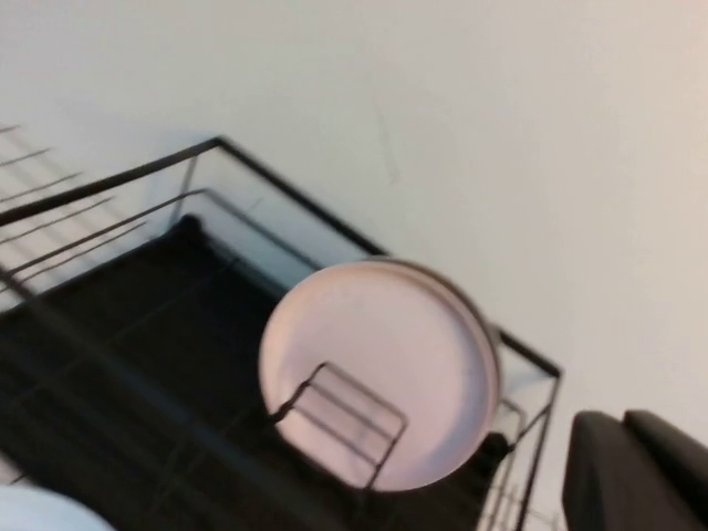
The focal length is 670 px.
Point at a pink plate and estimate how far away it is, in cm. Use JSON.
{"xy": [376, 366], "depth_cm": 50.5}
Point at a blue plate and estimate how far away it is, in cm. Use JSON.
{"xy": [33, 512], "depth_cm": 41.9}
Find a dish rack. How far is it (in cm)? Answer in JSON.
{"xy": [112, 333], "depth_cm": 56.4}
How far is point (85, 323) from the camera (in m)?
0.560
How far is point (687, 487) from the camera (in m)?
0.090
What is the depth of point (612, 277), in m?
0.575
